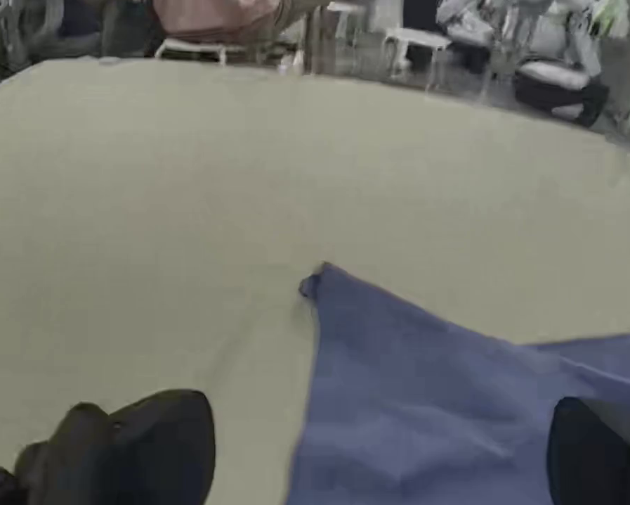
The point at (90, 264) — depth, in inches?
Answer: 12.5 inches
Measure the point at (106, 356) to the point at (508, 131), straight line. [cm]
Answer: 71.5 centimetres
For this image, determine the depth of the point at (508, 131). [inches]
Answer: 26.1 inches
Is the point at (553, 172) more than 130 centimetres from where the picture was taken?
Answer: no
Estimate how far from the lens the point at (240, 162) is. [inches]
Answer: 18.5 inches
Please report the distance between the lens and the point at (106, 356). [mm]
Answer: 252 millimetres
